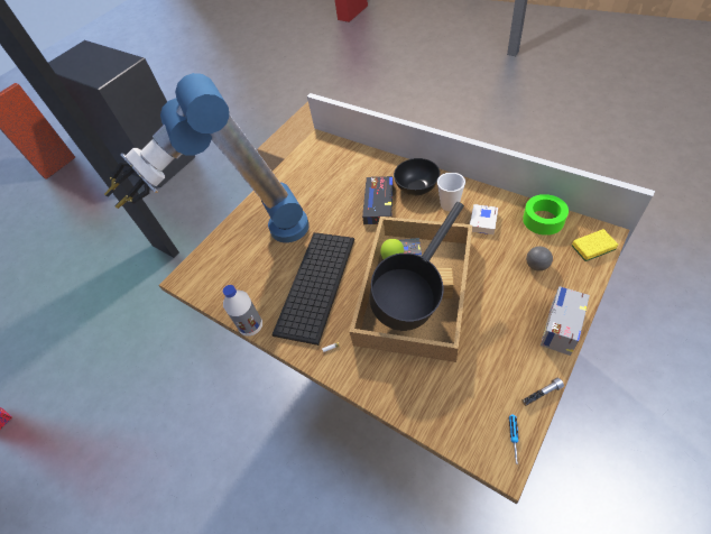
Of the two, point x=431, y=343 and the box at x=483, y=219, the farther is the box at x=483, y=219.
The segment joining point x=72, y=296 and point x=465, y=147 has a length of 2.11 metres.
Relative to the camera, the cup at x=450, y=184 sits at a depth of 1.40 metres.
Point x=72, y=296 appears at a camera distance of 2.37 metres.
